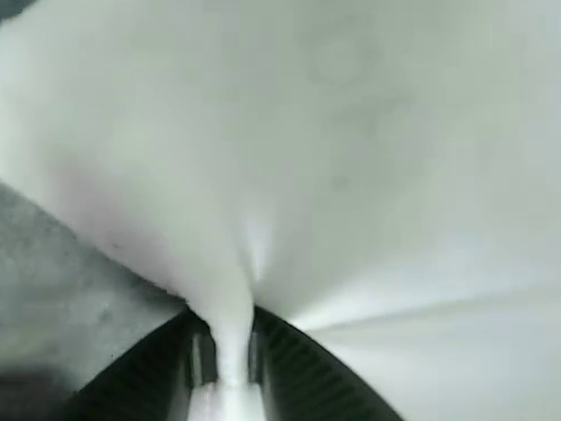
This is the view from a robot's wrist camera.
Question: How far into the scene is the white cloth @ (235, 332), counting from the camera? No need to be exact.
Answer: 161 mm

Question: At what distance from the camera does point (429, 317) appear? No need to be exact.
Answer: 180 mm

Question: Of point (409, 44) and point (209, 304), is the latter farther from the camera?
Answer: Yes

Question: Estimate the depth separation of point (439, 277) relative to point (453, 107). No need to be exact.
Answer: 46 mm

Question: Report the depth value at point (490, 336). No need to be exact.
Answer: 184 mm

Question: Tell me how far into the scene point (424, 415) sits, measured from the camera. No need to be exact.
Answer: 195 mm

